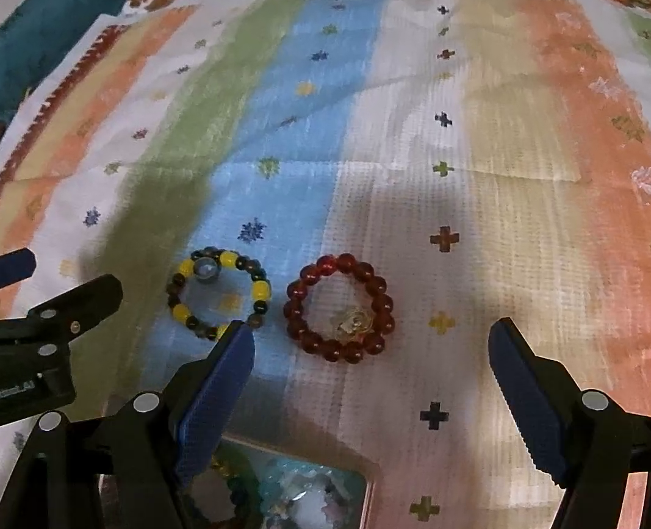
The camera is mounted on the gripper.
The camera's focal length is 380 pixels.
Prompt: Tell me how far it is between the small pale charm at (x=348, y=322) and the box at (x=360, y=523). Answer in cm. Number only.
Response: 12.0

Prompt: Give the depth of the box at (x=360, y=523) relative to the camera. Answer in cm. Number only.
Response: 16.4

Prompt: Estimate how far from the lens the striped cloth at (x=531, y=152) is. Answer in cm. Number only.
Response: 25.7

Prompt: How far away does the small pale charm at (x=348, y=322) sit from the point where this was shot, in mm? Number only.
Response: 226

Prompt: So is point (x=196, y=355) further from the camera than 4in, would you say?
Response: yep

